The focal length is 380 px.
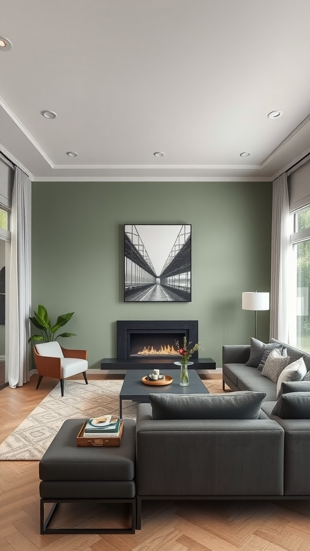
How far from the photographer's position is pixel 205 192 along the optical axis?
602 centimetres

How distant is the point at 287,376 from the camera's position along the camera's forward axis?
3.17m

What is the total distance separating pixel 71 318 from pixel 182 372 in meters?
2.59

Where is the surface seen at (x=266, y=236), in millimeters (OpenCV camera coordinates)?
(1785, -627, 6070)

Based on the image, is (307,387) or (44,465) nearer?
(44,465)

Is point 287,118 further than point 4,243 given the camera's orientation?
No

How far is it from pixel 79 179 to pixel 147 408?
432 cm

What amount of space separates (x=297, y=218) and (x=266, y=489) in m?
4.09

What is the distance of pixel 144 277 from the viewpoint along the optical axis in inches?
234

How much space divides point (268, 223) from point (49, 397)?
4155 mm

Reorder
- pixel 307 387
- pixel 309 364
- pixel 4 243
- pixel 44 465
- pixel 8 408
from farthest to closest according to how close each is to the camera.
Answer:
pixel 4 243 → pixel 8 408 → pixel 309 364 → pixel 307 387 → pixel 44 465

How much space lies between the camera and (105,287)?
5992mm

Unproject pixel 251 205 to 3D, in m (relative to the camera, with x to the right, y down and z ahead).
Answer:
(1.55, -1.12, 6.05)

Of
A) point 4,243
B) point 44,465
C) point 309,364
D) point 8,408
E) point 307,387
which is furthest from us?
point 4,243

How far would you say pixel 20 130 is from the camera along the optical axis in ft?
13.5

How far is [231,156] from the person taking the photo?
520cm

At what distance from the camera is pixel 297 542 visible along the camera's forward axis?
2.06 m

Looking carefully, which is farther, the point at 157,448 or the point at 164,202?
the point at 164,202

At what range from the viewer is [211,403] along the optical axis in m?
2.29

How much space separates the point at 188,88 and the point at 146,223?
9.07 feet

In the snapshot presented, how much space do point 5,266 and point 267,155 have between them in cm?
392

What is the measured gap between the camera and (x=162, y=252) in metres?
5.95

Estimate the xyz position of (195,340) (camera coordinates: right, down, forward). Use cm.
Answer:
(63, 102, 593)
